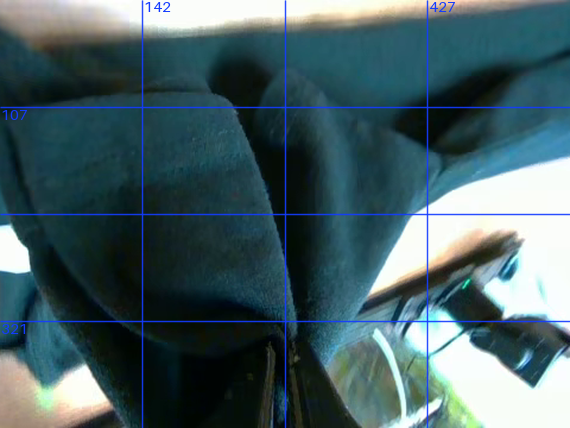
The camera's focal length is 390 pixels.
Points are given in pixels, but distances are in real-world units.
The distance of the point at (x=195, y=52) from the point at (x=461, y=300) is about 44.7 centimeters.
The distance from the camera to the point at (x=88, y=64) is 17.5 centimeters.
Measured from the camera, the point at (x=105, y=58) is 17.7 centimeters away.
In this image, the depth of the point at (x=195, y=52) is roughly 19.6 centimeters.
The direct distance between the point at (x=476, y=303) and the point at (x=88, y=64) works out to 48.6 centimeters.
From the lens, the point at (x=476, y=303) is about 48.2 centimeters away.
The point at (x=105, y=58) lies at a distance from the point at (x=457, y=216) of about 41.4 centimeters.
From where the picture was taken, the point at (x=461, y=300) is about 49.4 centimeters away.
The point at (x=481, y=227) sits 51.7 centimeters from the camera.
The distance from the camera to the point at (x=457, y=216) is 46.2 centimeters.
